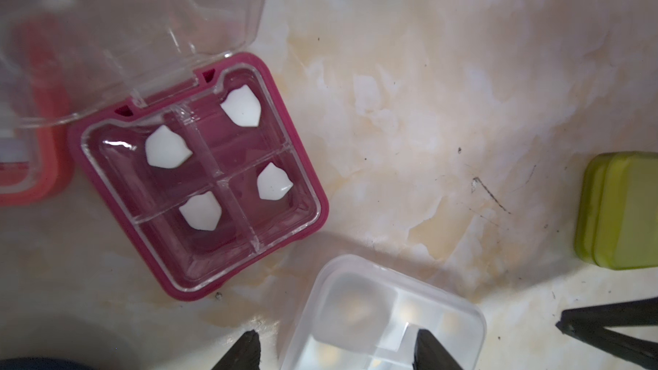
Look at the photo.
1. Check whether the end effector's approach axis comes within 4 cm of the frosted white pillbox @ (379, 339).
Yes
2. Give the two-axis move, ignoring depth, that centers the gripper on the maroon pillbox @ (201, 177).
Left 5 cm; up 6 cm
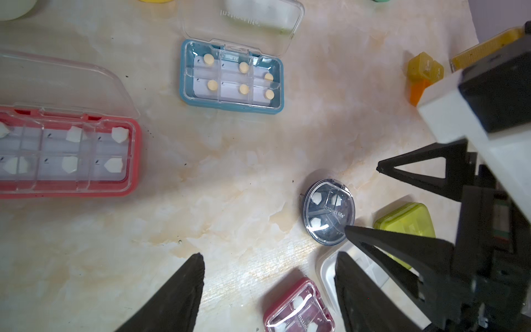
3. Give the two-axis move, ignoring depth, that centers the gripper on the pink pillbox @ (134, 161).
Left 12 cm; up 1 cm
